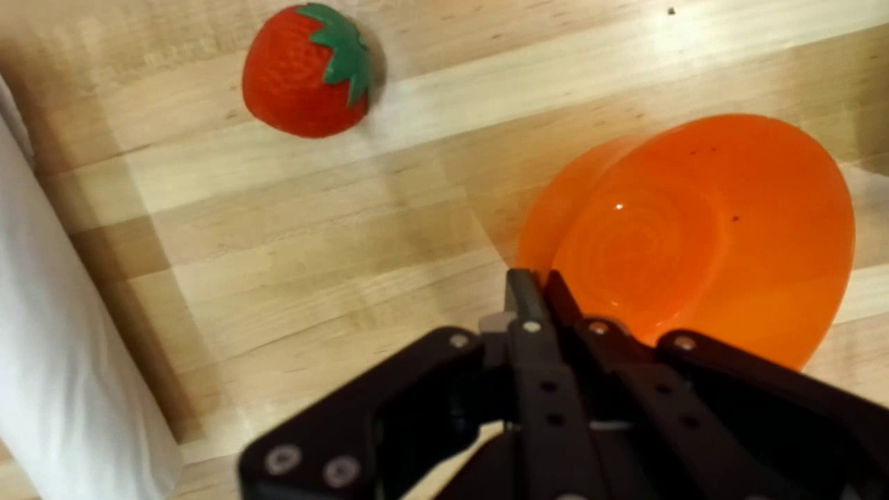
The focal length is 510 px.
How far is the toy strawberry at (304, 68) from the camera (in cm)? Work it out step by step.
True size ≈ 4.3 cm
Edge pixels: (246, 59), (372, 80)
Size in pixels = sqrt((372 - 246)^2 + (80 - 59)^2) = 128 px
Distance = focal length * true size / size in pixels = 510 * 4.3 / 128 = 17.1 cm
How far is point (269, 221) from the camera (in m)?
0.229
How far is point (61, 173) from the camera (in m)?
0.220
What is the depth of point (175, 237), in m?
0.231
